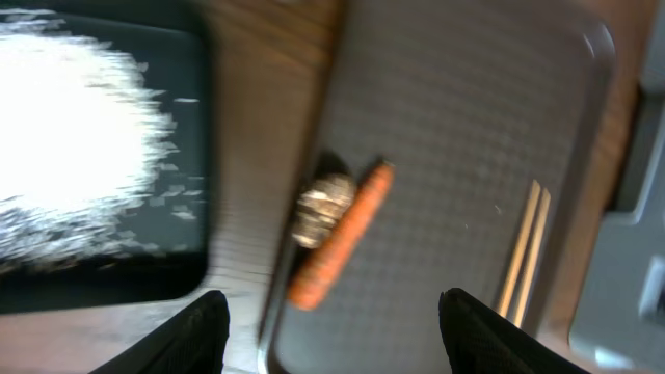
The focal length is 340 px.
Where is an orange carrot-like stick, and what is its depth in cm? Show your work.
Position in the image: (317, 275)
Edge pixels: (296, 306), (390, 166)
Apparent size = √((390 − 296)² + (306 − 166)²) = 169 px
True size ≈ 13.4 cm
Distance from the camera = focal length × true size / apparent size = 340 × 13.4 / 169 = 27.0 cm
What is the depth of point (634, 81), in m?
0.383
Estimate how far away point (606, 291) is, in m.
0.376
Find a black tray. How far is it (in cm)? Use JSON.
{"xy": [468, 89], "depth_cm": 31.1}
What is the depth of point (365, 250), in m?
0.297
